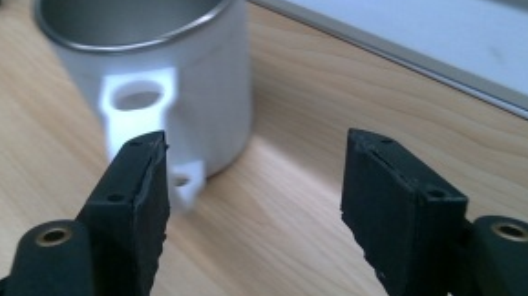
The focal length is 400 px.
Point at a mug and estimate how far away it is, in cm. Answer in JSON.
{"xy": [141, 8], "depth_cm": 18.9}
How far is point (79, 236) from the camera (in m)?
0.064
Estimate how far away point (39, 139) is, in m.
0.250
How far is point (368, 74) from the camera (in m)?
0.250
